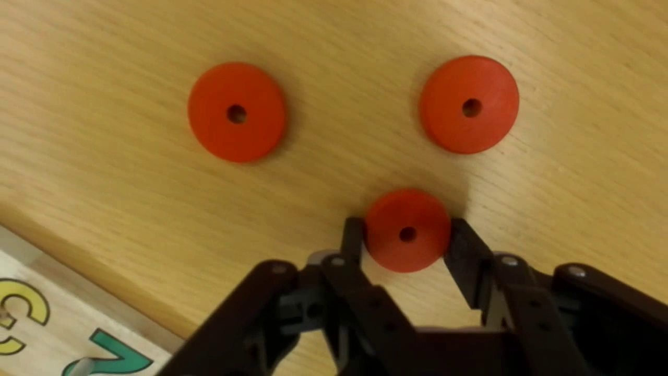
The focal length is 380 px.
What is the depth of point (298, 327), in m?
0.12
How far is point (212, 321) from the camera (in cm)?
9.6
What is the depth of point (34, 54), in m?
0.14
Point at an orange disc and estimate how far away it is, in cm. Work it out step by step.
Position in the image: (235, 101)
Edges: (237, 62), (237, 162)
Apparent size = 162 − 62 = 100 px
True size ≈ 3.6 cm
Distance = focal length × true size ÷ apparent size = 380 × 3.6 ÷ 100 = 13.7 cm
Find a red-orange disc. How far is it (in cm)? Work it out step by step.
Position in the image: (407, 220)
Edges: (406, 189), (409, 271)
Apparent size = √((409 − 406)² + (271 − 189)²) = 82 px
True size ≈ 3.6 cm
Distance = focal length × true size ÷ apparent size = 380 × 3.6 ÷ 82 = 16.7 cm
